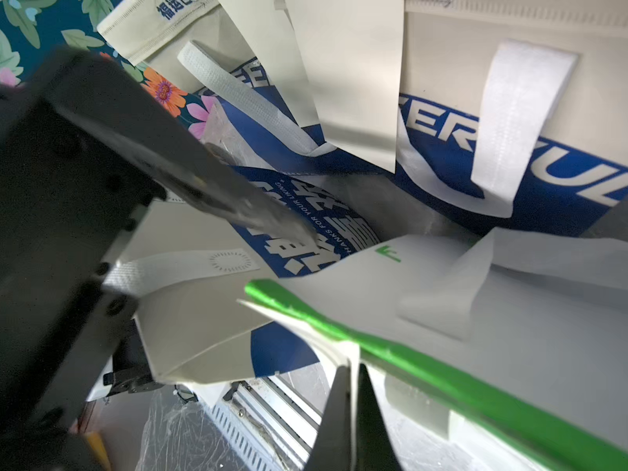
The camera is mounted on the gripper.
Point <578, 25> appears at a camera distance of 0.072 m.
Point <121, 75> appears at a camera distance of 0.087 m.
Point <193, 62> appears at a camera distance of 0.247 m.
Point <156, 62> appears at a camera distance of 0.261 m.
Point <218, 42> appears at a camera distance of 0.239 m.
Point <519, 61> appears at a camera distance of 0.088 m.
